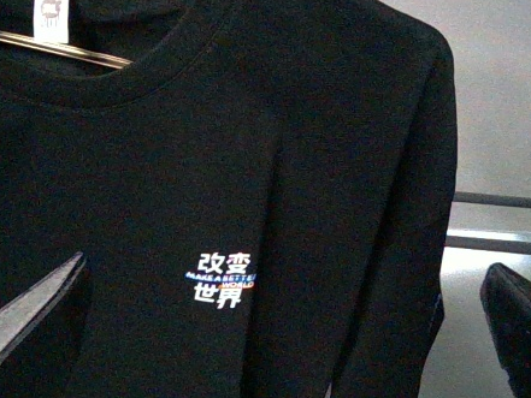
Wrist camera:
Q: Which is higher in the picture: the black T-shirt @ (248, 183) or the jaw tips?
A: The black T-shirt @ (248, 183)
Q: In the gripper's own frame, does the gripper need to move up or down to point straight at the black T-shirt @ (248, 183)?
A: down
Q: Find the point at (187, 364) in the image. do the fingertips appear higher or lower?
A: Higher
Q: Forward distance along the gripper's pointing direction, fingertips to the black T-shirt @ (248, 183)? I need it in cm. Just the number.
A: 15.7
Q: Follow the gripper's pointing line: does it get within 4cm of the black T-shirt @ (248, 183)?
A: No
